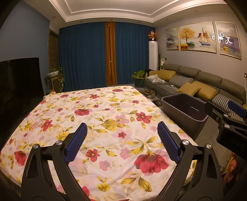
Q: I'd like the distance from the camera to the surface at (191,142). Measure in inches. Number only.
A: 8.7
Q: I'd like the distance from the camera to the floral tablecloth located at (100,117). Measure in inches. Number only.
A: 15.0
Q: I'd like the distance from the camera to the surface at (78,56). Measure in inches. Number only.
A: 104.8
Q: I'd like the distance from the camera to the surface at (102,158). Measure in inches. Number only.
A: 8.0
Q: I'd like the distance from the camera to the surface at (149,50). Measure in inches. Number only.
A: 118.7
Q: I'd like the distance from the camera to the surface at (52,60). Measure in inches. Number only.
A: 80.7
